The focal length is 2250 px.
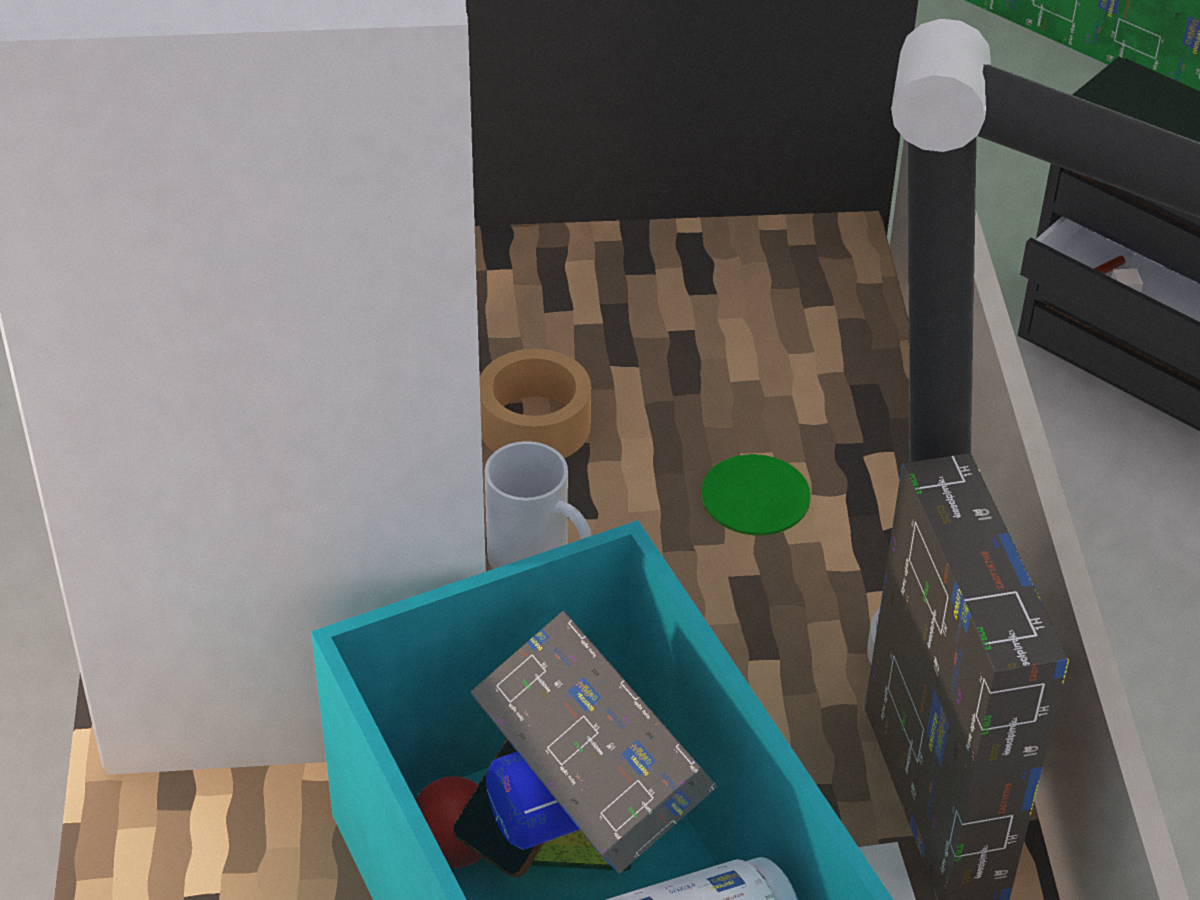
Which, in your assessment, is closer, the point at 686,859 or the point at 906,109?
the point at 906,109

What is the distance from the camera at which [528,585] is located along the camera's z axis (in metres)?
1.66

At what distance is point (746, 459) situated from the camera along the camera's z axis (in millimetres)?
2040

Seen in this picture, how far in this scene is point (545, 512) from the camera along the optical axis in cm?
187.9

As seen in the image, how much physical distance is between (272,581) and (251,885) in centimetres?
24.7

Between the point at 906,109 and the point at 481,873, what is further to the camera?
the point at 481,873

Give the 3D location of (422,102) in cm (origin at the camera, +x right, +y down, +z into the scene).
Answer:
(-10.7, -20.9, 135.5)

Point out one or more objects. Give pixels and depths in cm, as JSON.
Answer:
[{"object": "box", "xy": [592, 742], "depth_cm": 155.8}, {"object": "mug", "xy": [527, 503], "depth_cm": 186.6}]

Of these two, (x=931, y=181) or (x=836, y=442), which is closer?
(x=931, y=181)

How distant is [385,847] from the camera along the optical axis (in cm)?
159.1

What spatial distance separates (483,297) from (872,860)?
2.419 feet

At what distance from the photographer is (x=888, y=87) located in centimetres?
219.6

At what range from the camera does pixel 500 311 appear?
218.6 centimetres

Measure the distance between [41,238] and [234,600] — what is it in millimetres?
357

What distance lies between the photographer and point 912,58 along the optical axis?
1.47 meters

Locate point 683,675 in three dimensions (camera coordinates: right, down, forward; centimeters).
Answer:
(6.2, 16.7, 166.4)

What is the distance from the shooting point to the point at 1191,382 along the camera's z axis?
330.4cm

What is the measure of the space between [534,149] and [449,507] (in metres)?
0.70
